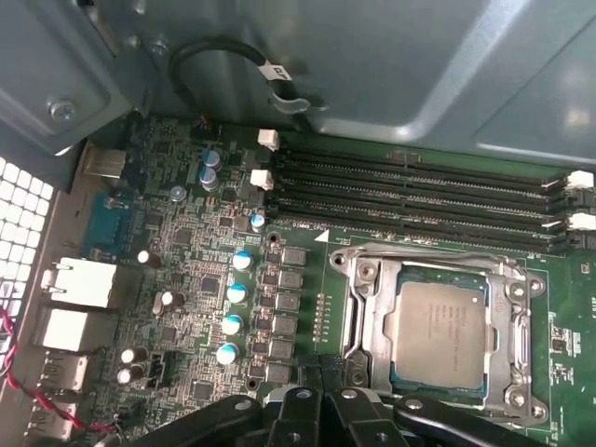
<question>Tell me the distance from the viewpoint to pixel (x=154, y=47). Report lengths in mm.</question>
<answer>140 millimeters</answer>
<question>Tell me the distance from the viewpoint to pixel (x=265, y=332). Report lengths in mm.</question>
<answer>168 millimeters</answer>
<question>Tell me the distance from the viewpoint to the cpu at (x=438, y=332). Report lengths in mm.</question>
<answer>163 millimeters</answer>
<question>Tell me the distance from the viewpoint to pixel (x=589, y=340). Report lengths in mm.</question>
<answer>171 millimeters</answer>
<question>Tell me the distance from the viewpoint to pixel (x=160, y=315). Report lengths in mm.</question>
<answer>169 millimeters</answer>
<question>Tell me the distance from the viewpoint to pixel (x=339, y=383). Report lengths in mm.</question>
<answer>127 millimeters</answer>
